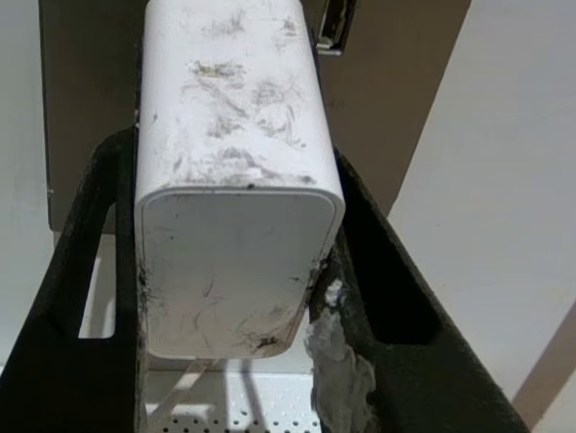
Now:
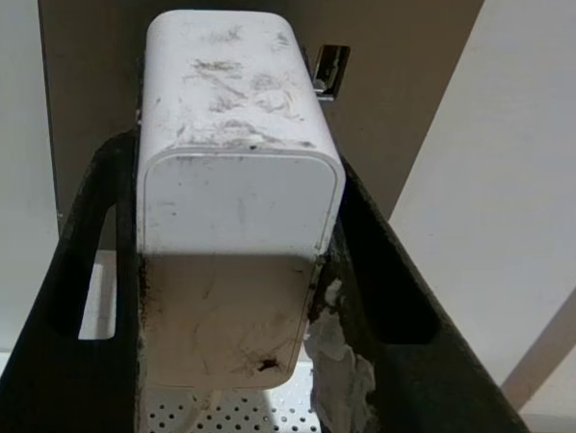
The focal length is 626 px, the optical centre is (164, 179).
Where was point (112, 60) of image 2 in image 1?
[111, 6]
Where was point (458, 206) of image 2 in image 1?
[466, 187]
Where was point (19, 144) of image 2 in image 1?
[9, 113]
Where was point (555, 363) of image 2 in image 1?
[568, 372]
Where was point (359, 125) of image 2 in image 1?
[366, 85]
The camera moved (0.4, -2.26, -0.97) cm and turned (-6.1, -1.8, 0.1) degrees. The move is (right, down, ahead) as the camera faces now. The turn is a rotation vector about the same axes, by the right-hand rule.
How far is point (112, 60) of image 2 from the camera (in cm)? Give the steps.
Match in image 1: (111, 6)
Lens distortion: small
With the camera's turn undone = (111, 6) rotated by (6.1, 1.8, -0.1) degrees = (129, -68)
Disparity in y = -68 - 60 = -128 px
Pixels from centre = -68 - 179 = -247 px
Depth = (focal length × move down - pixels from centre × move ahead) / disparity = (626 × (-2.26) - (-247) × (-0.97)) / (-128) = (-1414.76 - 239.59) / (-128) = -1654.35 / (-128) = 12.9 cm
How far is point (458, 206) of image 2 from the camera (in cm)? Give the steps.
Match in image 1: (466, 187)
Lens distortion: small
With the camera's turn undone = (466, 187) rotated by (6.1, 1.8, -0.1) degrees = (492, 119)
Disparity in y = 119 - 206 = -87 px
Pixels from centre = 119 - 179 = -60 px
Depth = (focal length × move down - pixels from centre × move ahead) / disparity = (626 × (-2.26) - (-60) × (-0.97)) / (-87) = (-1414.76 - 58.2) / (-87) = -1472.96 / (-87) = 16.9 cm
